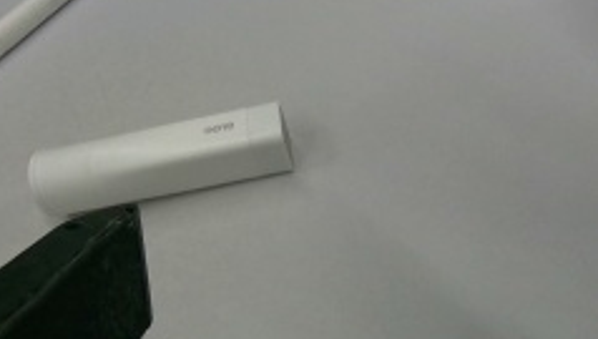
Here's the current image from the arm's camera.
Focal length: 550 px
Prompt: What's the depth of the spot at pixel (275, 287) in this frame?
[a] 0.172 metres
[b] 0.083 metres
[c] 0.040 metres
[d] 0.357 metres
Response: a

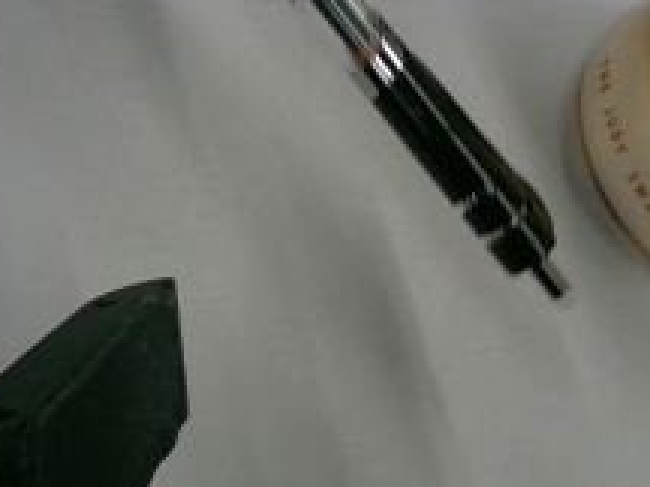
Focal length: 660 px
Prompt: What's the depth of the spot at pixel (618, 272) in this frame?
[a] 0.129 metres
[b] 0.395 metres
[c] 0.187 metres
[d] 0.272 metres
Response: c

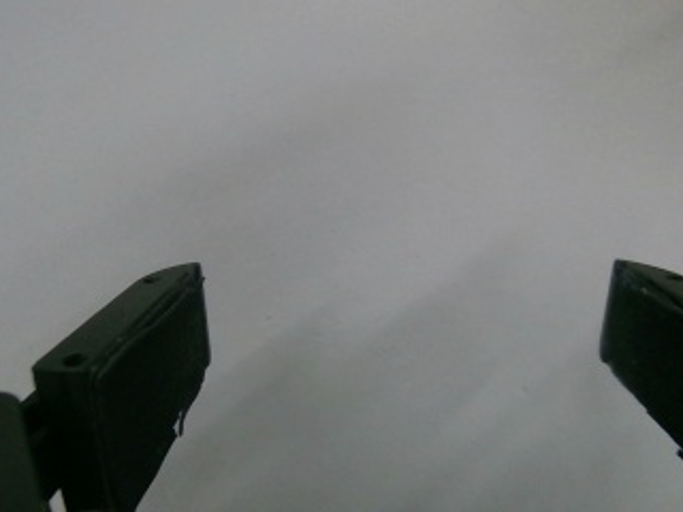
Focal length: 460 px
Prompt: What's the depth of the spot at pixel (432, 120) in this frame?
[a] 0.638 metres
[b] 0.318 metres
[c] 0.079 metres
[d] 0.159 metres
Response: d

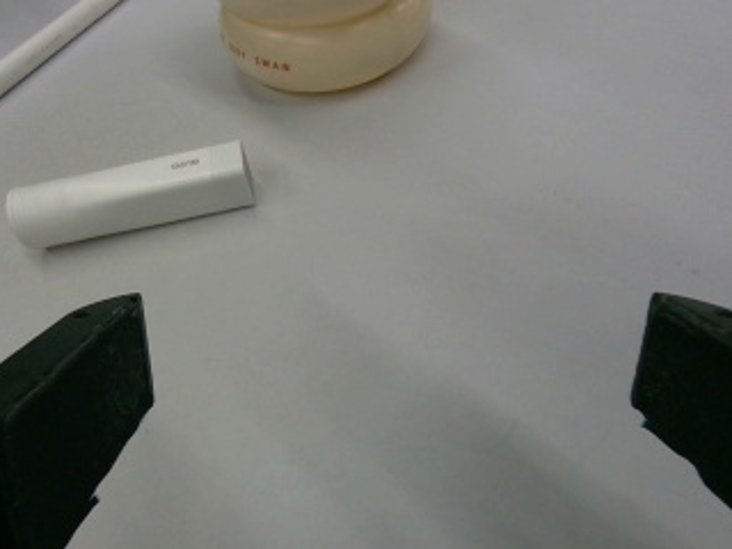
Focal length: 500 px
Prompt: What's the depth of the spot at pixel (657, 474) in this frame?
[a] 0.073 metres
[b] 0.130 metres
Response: b

